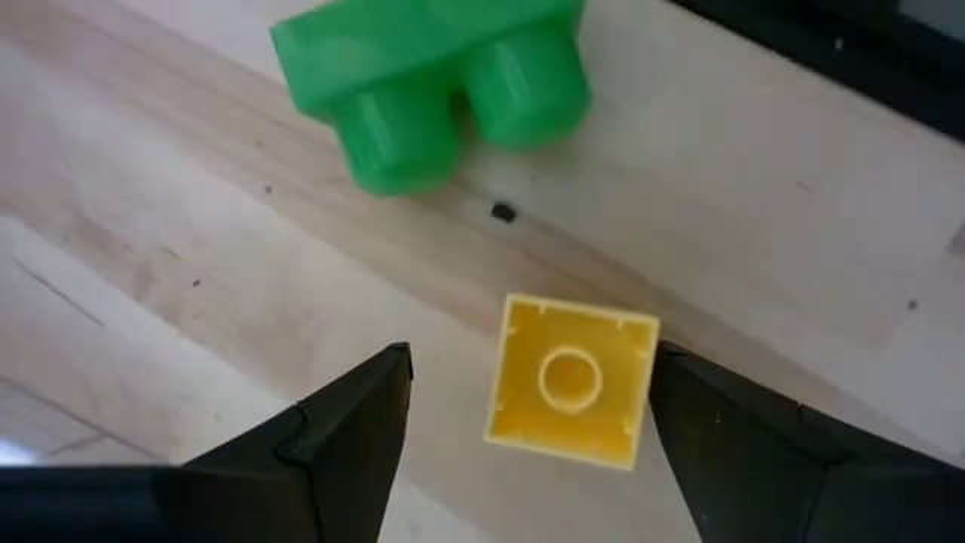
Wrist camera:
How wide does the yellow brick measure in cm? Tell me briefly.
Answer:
2.9 centimetres, roughly.
